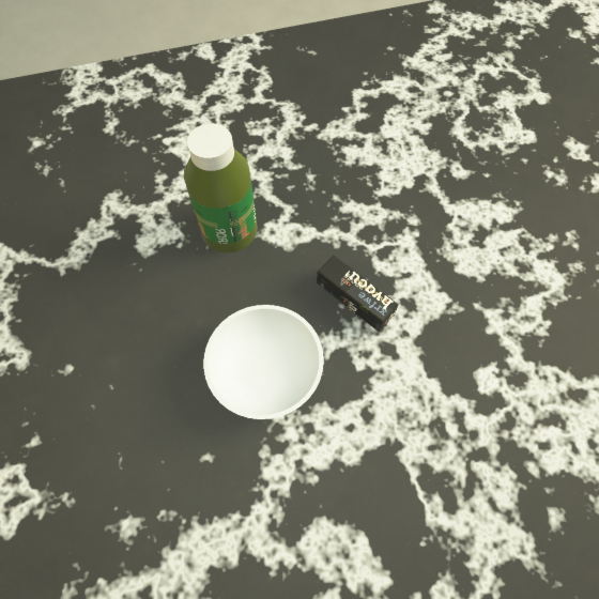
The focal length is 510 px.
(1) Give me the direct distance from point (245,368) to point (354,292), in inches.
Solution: 4.0 inches
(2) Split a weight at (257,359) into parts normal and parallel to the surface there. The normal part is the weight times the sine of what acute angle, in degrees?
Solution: 90 deg
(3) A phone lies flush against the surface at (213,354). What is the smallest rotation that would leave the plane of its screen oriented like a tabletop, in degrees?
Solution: 59 deg
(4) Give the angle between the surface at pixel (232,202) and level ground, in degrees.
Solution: 89 deg
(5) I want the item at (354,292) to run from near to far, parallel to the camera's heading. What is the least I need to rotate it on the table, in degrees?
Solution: 48 deg
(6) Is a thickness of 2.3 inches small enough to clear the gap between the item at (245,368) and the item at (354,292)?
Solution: no
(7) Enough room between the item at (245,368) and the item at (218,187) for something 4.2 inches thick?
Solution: no
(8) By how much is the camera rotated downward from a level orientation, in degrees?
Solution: 65 deg
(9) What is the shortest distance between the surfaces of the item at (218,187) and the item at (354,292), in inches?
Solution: 2.6 inches
